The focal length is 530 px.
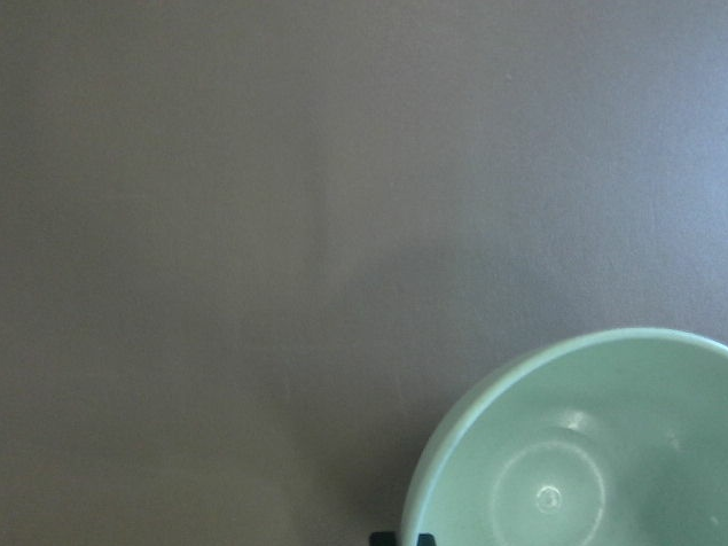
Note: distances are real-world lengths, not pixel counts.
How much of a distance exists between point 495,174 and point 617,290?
0.236 ft

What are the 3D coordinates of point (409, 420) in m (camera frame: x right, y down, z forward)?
(0.017, 0.055, 0.200)

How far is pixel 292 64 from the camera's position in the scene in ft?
0.636

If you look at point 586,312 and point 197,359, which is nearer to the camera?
point 197,359

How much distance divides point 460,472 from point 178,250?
122 mm

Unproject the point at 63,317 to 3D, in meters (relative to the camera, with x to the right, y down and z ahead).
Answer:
(-0.098, 0.014, 0.174)

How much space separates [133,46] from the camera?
7.15 inches

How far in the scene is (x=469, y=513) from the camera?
0.180 m

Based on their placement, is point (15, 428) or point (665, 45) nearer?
point (15, 428)

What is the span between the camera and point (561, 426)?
18.6cm

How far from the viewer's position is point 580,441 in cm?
18.7

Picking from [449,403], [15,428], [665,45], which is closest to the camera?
[15,428]

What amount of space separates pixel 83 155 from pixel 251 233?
0.060m

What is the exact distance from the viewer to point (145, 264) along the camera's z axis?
0.592 feet

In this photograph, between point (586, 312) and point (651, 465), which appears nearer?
point (651, 465)

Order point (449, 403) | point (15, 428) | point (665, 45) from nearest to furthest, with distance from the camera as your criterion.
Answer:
point (15, 428) → point (449, 403) → point (665, 45)

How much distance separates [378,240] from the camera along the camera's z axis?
0.200m

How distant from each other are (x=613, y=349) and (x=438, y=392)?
0.066 m

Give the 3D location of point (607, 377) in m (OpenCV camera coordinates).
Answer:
(0.079, 0.034, 0.173)

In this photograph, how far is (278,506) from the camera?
0.188m

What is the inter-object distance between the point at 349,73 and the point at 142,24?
73 millimetres

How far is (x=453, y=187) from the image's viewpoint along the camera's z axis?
0.679 ft

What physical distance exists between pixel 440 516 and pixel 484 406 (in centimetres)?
3.9
